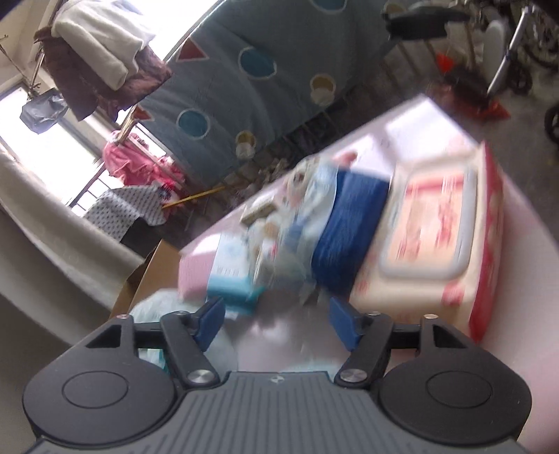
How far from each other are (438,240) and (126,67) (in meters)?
1.19

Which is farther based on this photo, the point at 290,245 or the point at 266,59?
the point at 266,59

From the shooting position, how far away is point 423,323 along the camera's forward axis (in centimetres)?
7.9

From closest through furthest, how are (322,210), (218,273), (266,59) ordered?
(322,210) → (218,273) → (266,59)

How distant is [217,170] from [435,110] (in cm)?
154.4

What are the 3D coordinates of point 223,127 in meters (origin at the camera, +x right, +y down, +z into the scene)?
(-0.324, -0.656, 1.442)

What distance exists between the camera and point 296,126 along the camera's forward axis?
4.536ft

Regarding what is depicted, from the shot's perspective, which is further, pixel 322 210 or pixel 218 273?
pixel 218 273

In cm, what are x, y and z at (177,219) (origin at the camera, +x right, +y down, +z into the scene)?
(-74.1, -13.7, 183.1)

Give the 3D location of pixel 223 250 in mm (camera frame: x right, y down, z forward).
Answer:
(-82, 20, 387)

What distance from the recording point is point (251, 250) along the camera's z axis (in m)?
0.36

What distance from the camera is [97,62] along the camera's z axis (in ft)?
2.21

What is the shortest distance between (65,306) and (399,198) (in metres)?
1.18

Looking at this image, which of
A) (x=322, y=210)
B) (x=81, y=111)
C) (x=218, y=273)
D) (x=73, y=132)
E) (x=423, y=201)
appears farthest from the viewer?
(x=73, y=132)

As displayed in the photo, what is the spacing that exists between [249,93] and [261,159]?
0.47 meters

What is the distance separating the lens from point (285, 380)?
55 mm

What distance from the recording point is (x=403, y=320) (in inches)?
6.46

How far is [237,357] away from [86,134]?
2291 mm

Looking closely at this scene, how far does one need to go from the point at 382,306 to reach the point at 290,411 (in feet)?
0.50

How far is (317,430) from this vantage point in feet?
0.12

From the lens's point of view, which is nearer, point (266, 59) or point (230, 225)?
point (230, 225)

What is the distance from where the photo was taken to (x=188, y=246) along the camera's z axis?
747 mm

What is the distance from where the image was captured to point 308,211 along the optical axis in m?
0.23
